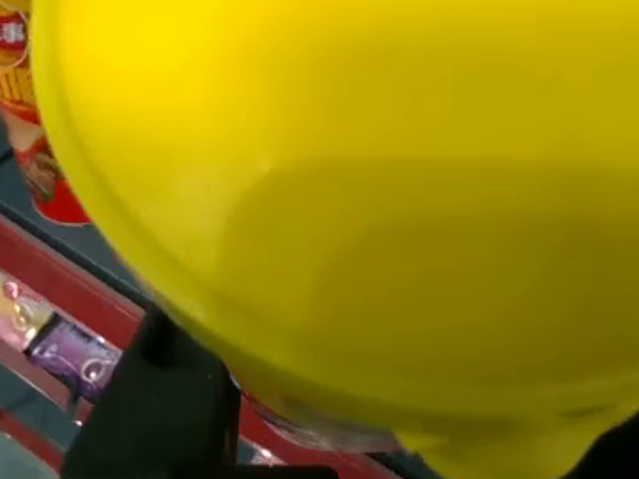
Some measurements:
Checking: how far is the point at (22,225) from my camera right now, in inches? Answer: ~16.0 in.
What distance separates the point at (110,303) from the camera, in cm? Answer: ~37.6 cm.
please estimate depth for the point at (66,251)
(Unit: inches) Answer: ~15.5 in.
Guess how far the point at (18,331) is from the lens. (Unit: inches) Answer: ~30.6 in.
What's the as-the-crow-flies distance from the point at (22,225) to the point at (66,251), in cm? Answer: ~4.5 cm.
